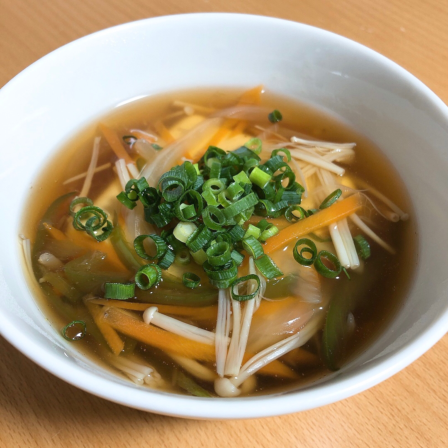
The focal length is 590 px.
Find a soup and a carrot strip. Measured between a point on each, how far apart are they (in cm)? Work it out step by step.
Soup: pixel (220, 242), depth ≈ 15.1 cm
Carrot strip: pixel (162, 308), depth ≈ 15.3 cm
Difference across the image ≈ 2.3 cm
Depth difference = 15.3 - 15.1 = 0.2 cm
Total distance = √(difference across the image² + depth difference²) = √(2.3² + 0.2²) = 2.3 cm
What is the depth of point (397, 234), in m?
0.169
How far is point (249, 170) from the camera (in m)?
0.169
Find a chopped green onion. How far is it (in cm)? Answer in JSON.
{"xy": [240, 205], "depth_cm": 15.5}
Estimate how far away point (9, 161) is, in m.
0.162
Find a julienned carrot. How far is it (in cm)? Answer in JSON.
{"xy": [178, 342], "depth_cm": 14.8}
